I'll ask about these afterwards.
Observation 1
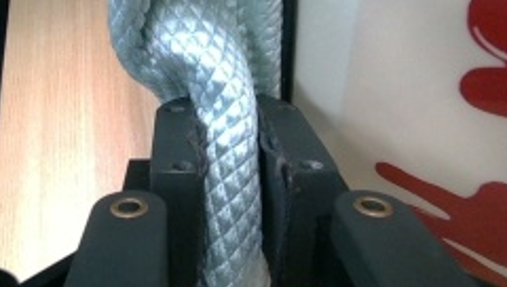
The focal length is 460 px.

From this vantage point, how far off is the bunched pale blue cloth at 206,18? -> 8.9 centimetres
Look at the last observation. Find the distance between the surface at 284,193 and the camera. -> 7.9 centimetres
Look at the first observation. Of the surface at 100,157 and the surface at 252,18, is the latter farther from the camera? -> no
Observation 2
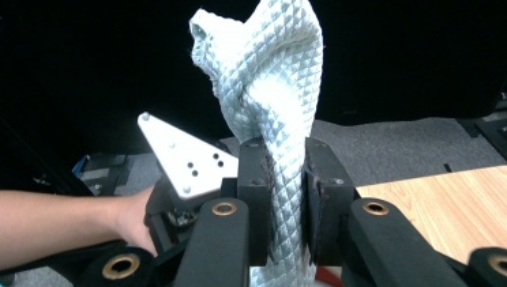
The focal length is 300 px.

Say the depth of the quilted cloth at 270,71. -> 9.3 centimetres
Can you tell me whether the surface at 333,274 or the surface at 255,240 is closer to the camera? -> the surface at 255,240
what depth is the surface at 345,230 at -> 7.4 centimetres
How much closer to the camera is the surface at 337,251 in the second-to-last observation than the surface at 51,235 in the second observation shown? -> 25.6 centimetres
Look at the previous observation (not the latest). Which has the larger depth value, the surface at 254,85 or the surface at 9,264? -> the surface at 9,264
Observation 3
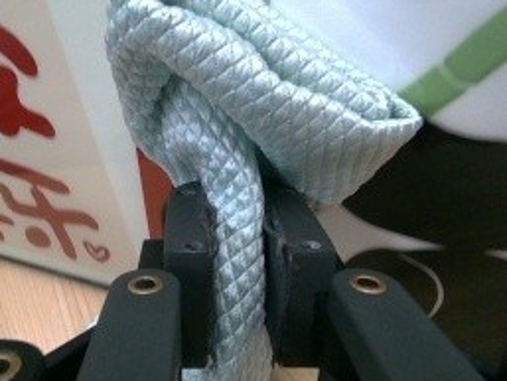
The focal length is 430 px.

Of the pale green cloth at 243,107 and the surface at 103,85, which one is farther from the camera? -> the surface at 103,85
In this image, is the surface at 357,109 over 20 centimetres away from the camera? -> no
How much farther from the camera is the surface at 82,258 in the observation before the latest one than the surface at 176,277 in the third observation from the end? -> 30.1 centimetres
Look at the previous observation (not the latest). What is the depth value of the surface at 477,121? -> 137.1 centimetres
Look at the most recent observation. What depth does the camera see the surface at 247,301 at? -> 8.2 centimetres
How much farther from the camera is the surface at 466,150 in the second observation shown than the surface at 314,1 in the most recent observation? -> 119.5 centimetres
